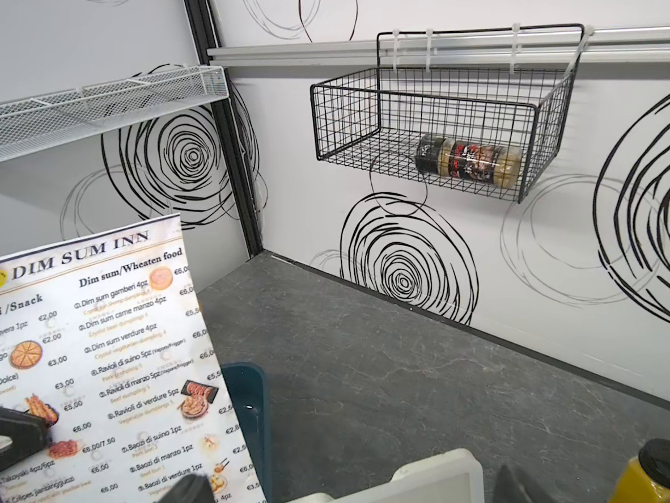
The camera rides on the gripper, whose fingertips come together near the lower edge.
> Is the menu on the gripper's right or left side? Answer in JSON.
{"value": "left"}
> distance camera the menu
(in cm) Answer in JSON.
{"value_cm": 21.4}
